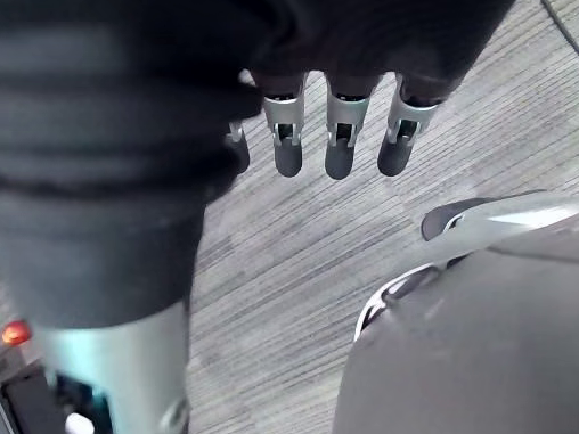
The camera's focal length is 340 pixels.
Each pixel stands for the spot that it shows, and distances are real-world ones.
<question>Can you estimate how far the point at (377, 5) is from the point at (414, 127)? No need to be exact. Tell me briefly.</question>
<answer>Around 8 cm, point to point.</answer>
<question>What distance separates the point at (459, 299) from the camera? No need to be exact. Tell me briefly.</question>
<answer>Roughly 16 cm.</answer>
<question>From where this photo was taken, how far away is the point at (414, 127)? No need to be exact. Tell me briefly.</question>
<answer>It's 14 cm away.</answer>
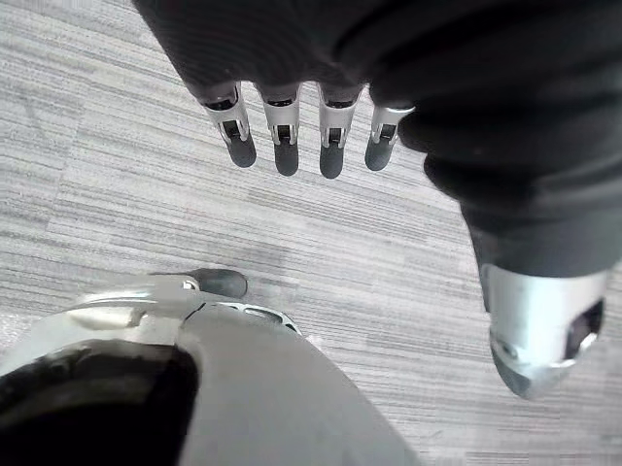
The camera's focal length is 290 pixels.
<question>Can you estimate how far the point at (571, 397) is from the point at (350, 18)? No need to be exact. Tell me briefly.</question>
<answer>Around 115 cm, point to point.</answer>
<question>What distance separates the point at (350, 18) from the camera? No need to be exact. Tell me briefly.</question>
<answer>Roughly 6 cm.</answer>
<question>From where this photo was taken, how far away is the point at (416, 157)? No need to be exact. Tell me briefly.</question>
<answer>It's 72 cm away.</answer>
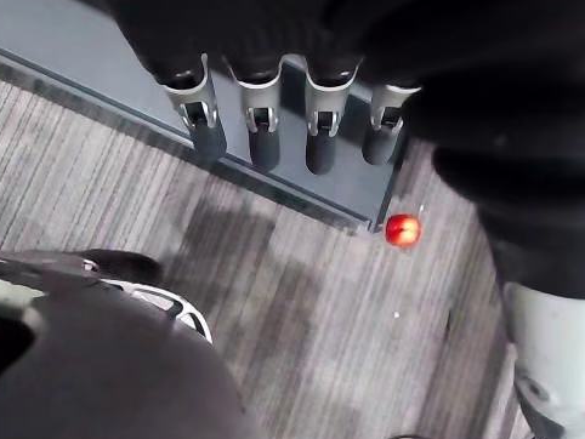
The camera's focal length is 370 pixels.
<question>Can you estimate how far the point at (236, 281) is from the point at (227, 211)? No need to be exact. Tell me briefly.</question>
<answer>Around 12 cm, point to point.</answer>
<question>What distance separates the point at (353, 421) from the camera? No need to be exact. Tell me briefly.</question>
<answer>Roughly 64 cm.</answer>
<question>From where this photo was taken, how far away is the point at (418, 363)? No need to be exact. Tell me briefly.</question>
<answer>It's 68 cm away.</answer>
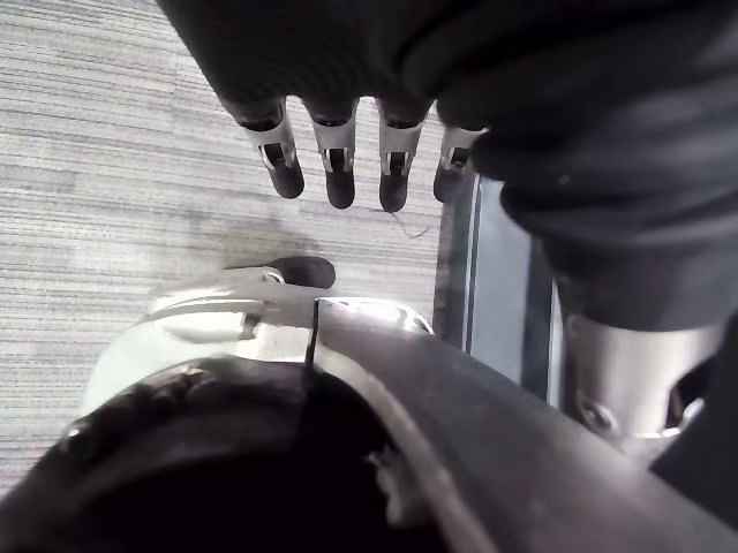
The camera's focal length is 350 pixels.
<question>Can you estimate how far the point at (265, 90) is from the point at (28, 445)? No need to be exact. Tell me briefly.</question>
<answer>Around 70 cm, point to point.</answer>
<question>What distance separates the point at (501, 498) from the camera? No need to be exact. Tell me briefly.</question>
<answer>Roughly 7 cm.</answer>
<question>From where this photo was taken, how far away is the point at (27, 118)? No need to be exact. Tell me briefly.</question>
<answer>It's 49 cm away.</answer>
